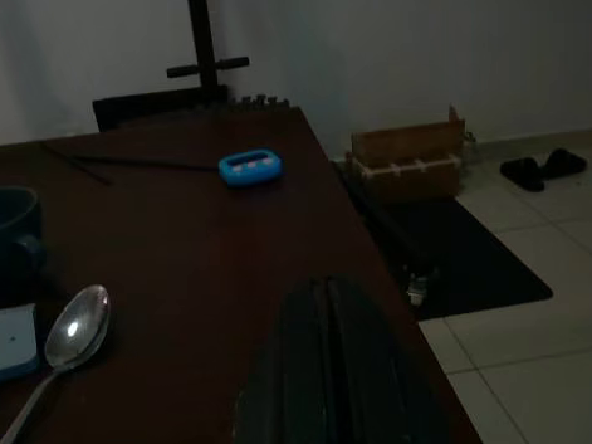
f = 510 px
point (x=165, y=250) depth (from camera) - 44.9 centimetres
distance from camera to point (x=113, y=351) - 34.0 centimetres
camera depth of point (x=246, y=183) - 54.9 centimetres
